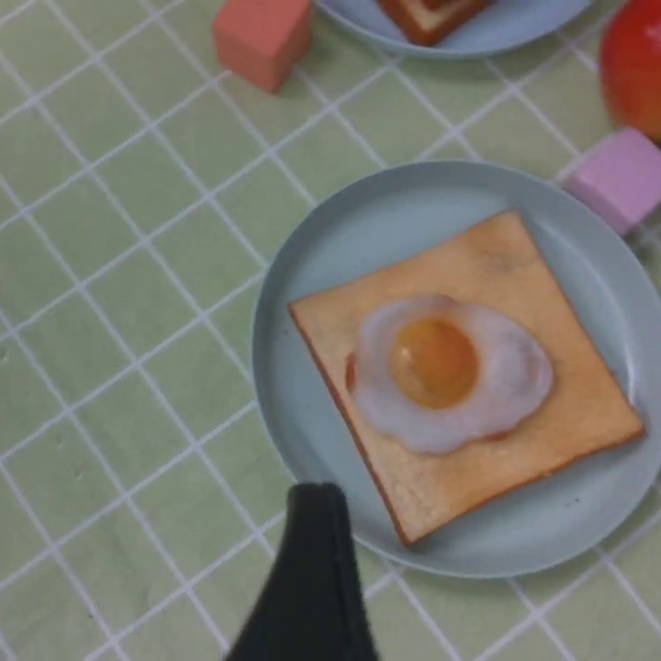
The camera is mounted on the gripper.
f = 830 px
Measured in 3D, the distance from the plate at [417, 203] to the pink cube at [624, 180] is 4 inches.
